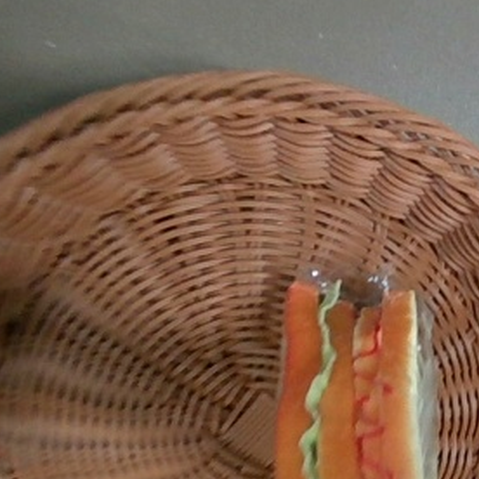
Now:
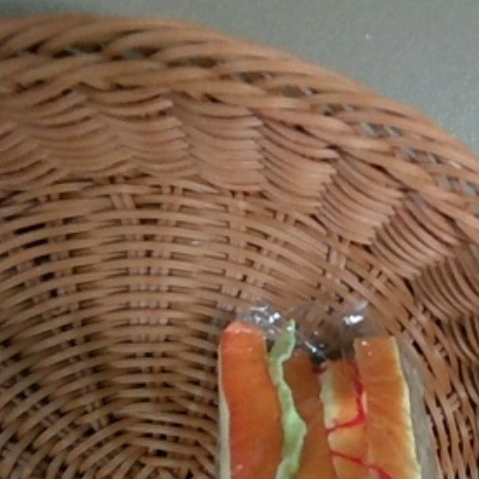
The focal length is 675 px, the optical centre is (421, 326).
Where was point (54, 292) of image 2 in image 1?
[183, 263]
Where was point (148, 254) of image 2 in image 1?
[247, 232]
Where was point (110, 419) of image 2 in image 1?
[224, 354]
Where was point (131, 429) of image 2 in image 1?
[238, 361]
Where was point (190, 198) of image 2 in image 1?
[274, 191]
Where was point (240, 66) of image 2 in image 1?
[320, 98]
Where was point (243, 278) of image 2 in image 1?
[315, 247]
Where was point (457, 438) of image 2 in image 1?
[475, 364]
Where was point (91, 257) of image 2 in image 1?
[207, 237]
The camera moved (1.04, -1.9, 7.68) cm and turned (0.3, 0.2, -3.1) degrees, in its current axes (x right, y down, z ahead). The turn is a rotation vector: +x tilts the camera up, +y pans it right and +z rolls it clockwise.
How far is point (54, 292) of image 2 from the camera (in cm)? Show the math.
In image 1: (183, 263)
Lens distortion: small
With the camera's turn undone = (183, 263) rotated by (-0.3, -0.2, 3.1) degrees = (184, 254)
Shift in x = 184 - 54 = 130 px
Pixels from centre = 184 - 421 = -237 px
Depth = (focal length × move right - pixels from centre × move ahead) / shift = (675 × 1.04 - (-237) × 7.68) / 130 = (702 - (-1820.16)) / 130 = 2522.16 / 130 = 19.4 cm
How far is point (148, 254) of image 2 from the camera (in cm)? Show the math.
In image 1: (247, 232)
Lens distortion: small
With the camera's turn undone = (247, 232) rotated by (-0.3, -0.2, 3.1) degrees = (250, 226)
Shift in x = 250 - 148 = 102 px
Pixels from centre = 250 - 421 = -171 px
Depth = (focal length × move right - pixels from centre × move ahead) / shift = (675 × 1.04 - (-171) × 7.68) / 102 = (702 - (-1313.28)) / 102 = 2015.28 / 102 = 19.8 cm
